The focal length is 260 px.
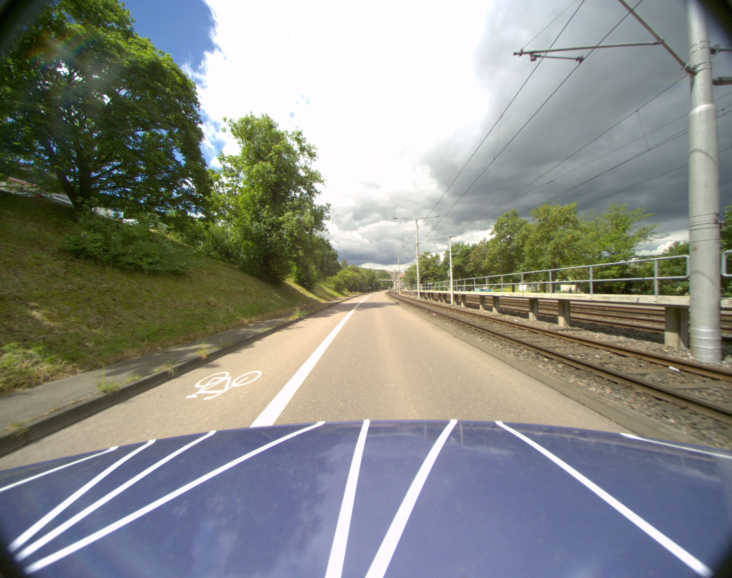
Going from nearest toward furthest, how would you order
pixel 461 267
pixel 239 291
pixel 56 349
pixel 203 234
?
pixel 56 349, pixel 239 291, pixel 203 234, pixel 461 267

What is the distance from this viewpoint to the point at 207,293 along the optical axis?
1199 cm

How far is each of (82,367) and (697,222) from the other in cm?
1199

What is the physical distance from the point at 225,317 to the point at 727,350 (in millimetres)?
14692

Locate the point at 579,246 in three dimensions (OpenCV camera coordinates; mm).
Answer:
(19048, -4043, 23104)

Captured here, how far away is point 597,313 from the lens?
12643 mm

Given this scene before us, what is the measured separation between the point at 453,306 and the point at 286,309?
12327 millimetres

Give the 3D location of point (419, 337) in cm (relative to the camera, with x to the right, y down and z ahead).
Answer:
(174, 153, 854)

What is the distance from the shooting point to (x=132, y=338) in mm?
6443

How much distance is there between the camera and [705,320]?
188 inches

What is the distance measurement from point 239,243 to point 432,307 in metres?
16.7

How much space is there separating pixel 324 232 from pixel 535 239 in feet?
69.7

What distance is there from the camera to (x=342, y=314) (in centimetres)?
1742

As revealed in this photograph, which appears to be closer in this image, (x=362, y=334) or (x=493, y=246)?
(x=362, y=334)

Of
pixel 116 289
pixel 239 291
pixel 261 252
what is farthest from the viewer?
pixel 261 252

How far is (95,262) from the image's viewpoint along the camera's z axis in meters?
8.14

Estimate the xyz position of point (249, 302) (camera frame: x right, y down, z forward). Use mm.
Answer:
(-6527, 568, 14273)

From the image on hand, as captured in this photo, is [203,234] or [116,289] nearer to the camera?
[116,289]

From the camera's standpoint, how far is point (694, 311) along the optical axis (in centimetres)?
491

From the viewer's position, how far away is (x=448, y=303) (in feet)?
79.6

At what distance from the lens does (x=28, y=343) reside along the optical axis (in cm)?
486

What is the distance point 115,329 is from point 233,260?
1562cm

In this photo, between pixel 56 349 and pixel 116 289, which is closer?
pixel 56 349
